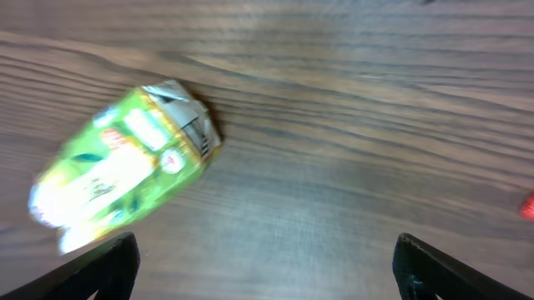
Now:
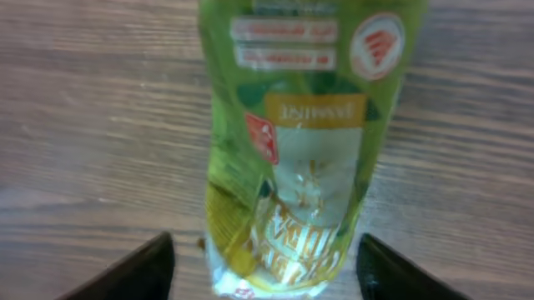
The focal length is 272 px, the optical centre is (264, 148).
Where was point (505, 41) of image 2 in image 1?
[413, 184]
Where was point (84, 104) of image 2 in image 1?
hidden
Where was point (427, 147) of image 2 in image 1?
[376, 233]
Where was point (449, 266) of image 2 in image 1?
out of view
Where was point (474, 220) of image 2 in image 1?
hidden
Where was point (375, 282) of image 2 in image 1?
on the gripper
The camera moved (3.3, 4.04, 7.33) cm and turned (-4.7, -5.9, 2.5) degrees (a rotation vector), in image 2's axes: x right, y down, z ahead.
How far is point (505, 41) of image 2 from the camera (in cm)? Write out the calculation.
Same point in image 1: (413, 184)
Lens distortion: small
Without the rotation = (413, 184) rotated by (4.7, 5.9, -2.5) degrees = (452, 156)
Shift in y = 156 - 41 = 115 px
Pixels from centre = 156 - 148 = 8 px
Depth = (focal length × move down - pixels from centre × move ahead) / shift = (272 × 4.04 - 8 × 7.33) / 115 = (1098.88 - 58.64) / 115 = 1040.24 / 115 = 9.0 cm
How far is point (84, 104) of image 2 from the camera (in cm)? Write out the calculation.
Same point in image 1: hidden, so can't triangulate
Depth by eye ≈ 14.0 cm
